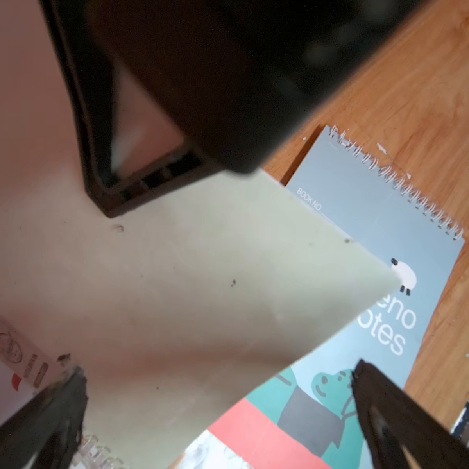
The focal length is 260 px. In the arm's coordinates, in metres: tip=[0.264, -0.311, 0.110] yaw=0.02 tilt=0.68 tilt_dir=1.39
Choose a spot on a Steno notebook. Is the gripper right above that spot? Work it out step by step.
Steno notebook: pixel (293, 425)
Going straight down, the gripper lands at: (189, 332)
Error right in the image ~ 0.073 m
Error up in the image ~ -0.060 m
Image right, in the arm's axes = (cos(yaw), sin(yaw)) = (cos(0.02), sin(0.02)) = (1.000, 0.020)
Image up, in the arm's axes = (-sin(yaw), cos(yaw)) = (-0.020, 1.000)
Move = error right * image right + error up * image up = 0.073 * (1.000, 0.020) + (-0.060) * (-0.020, 1.000) = (0.074, -0.059) m
Target = tip + move = (0.264, -0.311) + (0.074, -0.059) = (0.338, -0.370) m
Distance to move = sqrt(0.074**2 + (-0.059)**2) = 0.095 m
Lined up (within 0.02 m)? 0.095 >= 0.02, so no
